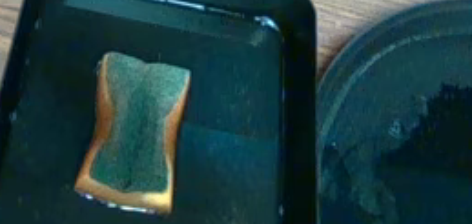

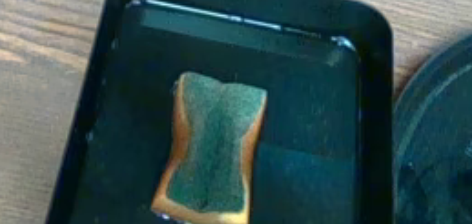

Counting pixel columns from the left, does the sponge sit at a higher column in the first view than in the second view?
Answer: no
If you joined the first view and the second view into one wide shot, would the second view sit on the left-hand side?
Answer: yes
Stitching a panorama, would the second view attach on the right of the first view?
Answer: no
